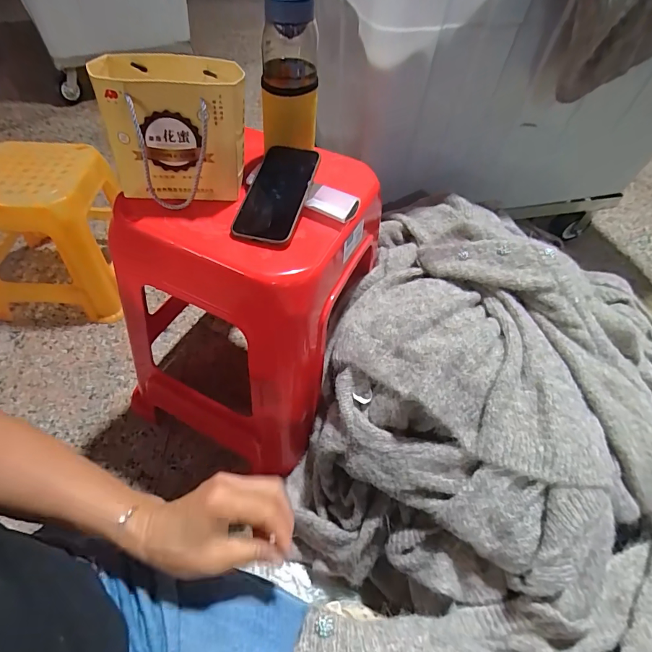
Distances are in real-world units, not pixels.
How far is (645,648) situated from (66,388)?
1003 millimetres

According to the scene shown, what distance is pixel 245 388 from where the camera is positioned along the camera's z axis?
864 mm

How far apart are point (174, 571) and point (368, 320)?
1.287 feet

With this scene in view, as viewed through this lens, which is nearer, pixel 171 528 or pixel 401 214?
pixel 171 528

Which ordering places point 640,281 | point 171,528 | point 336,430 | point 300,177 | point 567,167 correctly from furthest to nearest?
point 640,281
point 567,167
point 336,430
point 300,177
point 171,528

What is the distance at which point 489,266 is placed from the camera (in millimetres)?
612

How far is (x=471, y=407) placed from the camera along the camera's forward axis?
0.530 m

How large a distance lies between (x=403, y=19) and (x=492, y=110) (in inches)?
10.91

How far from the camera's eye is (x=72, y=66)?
1.259 meters

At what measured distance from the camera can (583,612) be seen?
54.9 centimetres

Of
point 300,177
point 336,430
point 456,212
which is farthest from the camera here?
point 456,212

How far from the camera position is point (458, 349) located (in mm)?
519

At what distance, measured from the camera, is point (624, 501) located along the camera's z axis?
597 mm

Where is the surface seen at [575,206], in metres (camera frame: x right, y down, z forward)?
(0.657, -0.323, 1.103)

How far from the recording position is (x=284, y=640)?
1.141 ft

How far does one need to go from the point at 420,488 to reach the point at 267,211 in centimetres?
41.2

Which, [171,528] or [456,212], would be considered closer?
[171,528]

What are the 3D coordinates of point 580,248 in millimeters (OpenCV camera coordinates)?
(755, -239, 1253)

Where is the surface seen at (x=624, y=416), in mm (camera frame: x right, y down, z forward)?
(408, 121, 597)

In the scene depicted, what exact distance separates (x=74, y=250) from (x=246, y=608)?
29.12 inches

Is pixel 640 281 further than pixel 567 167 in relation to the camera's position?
Yes

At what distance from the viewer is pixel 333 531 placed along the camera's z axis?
0.637 meters

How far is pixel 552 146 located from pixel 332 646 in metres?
0.971
